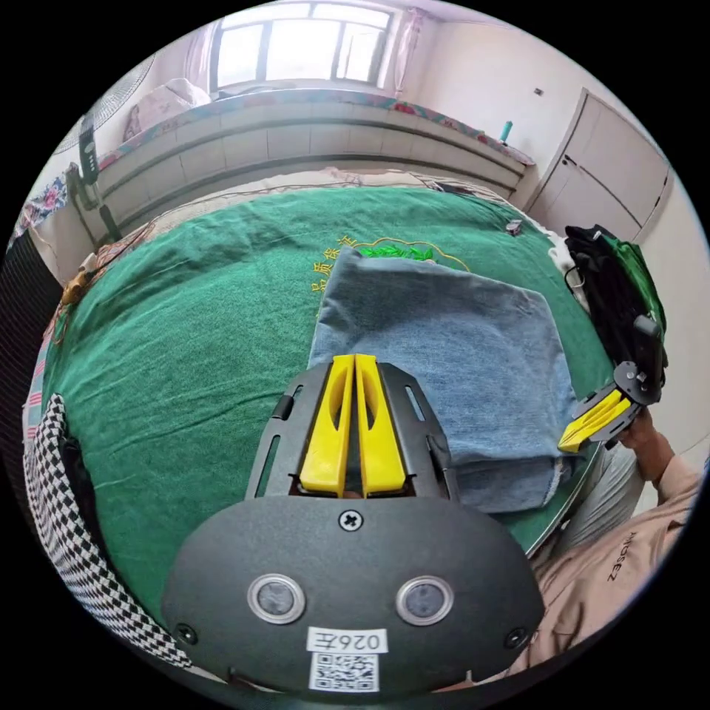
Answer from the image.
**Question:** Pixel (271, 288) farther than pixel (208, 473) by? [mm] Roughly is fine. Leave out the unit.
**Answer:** 107

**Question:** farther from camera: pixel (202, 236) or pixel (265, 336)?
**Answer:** pixel (202, 236)

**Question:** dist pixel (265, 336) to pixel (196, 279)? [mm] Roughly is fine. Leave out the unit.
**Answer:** 208

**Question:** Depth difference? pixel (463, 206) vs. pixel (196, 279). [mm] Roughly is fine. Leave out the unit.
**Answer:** 195

